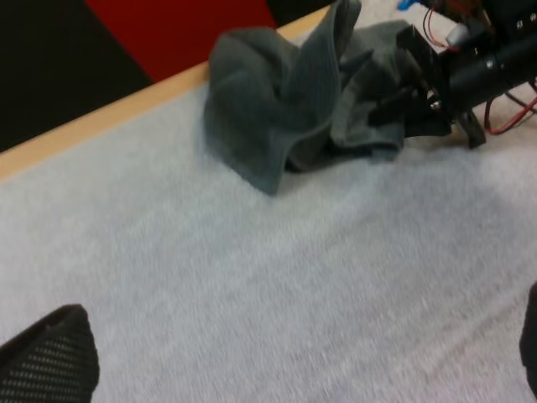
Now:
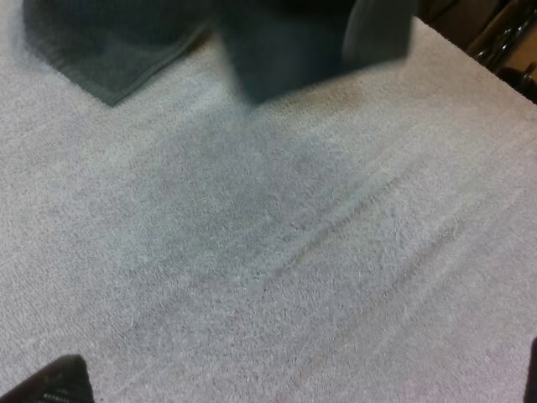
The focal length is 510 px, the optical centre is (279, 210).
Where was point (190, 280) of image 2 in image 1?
[351, 367]
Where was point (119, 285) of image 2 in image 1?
[287, 369]
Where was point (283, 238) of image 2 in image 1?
[443, 327]
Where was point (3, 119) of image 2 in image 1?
[189, 215]
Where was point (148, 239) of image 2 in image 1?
[311, 325]
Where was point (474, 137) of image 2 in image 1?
out of view
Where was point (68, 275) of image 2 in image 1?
[243, 358]
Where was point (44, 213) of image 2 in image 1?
[222, 299]
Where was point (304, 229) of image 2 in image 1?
[465, 318]
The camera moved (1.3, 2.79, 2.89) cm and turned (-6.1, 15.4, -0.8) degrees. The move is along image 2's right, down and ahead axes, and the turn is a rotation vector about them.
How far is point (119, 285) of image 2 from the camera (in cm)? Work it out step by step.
In image 1: (287, 369)
Lens distortion: small
Corrected for the turn = (287, 369) rotated by (6.1, -15.4, 0.8) degrees = (147, 314)
Shift in y = 314 - 285 = 29 px
Pixels from centre = 314 - 210 = 104 px
Depth = (focal length · move down - pixels from centre · move ahead) / shift = (510 · 2.79 - 104 · 2.89) / 29 = (1422.9 - 300.56) / 29 = 1122.34 / 29 = 38.7 cm
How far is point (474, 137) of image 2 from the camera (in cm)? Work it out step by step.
In image 1: out of view, so can't triangulate
Estimated depth ≈ 55.8 cm
